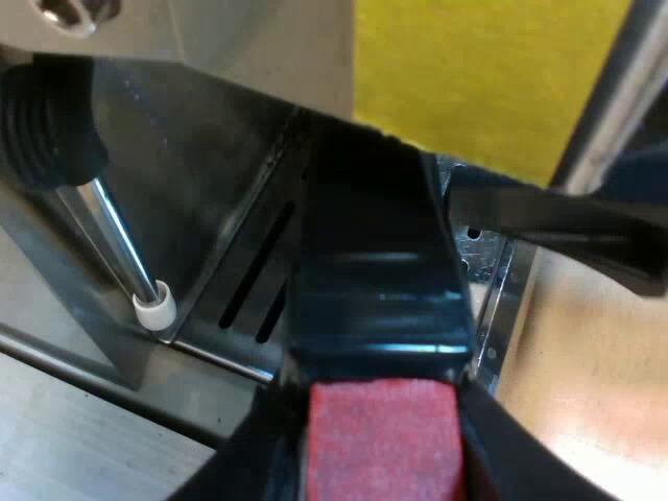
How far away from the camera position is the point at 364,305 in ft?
0.28

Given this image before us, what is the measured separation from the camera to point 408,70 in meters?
0.07

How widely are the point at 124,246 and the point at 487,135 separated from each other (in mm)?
136

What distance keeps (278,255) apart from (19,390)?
111mm

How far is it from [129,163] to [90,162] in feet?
0.14

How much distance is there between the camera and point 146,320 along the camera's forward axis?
21.7cm

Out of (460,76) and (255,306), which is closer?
(460,76)

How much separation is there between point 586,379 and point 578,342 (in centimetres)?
1.9

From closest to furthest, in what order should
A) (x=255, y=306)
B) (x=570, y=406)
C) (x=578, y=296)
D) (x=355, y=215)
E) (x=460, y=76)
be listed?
(x=460, y=76)
(x=355, y=215)
(x=255, y=306)
(x=570, y=406)
(x=578, y=296)

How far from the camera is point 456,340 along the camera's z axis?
0.08 metres

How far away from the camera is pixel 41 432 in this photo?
0.763 ft

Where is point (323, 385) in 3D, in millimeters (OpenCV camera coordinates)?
(-3, 16, 83)

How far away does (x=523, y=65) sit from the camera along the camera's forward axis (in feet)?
0.21

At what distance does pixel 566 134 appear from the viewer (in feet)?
0.22

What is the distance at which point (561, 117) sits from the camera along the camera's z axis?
0.215 feet

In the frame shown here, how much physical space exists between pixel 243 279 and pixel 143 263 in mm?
70

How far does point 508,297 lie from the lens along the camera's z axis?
0.27 metres

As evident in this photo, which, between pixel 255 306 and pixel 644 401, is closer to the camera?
pixel 255 306

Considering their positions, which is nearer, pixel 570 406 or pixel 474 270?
pixel 474 270

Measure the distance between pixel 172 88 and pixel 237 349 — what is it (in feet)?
0.33

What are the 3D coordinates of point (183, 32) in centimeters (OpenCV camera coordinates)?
(-2.0, -3.0, 8.1)

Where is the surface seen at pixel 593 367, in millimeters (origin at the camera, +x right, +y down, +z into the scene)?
(121, 49, 307)

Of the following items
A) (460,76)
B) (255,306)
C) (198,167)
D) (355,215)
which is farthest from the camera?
(255,306)
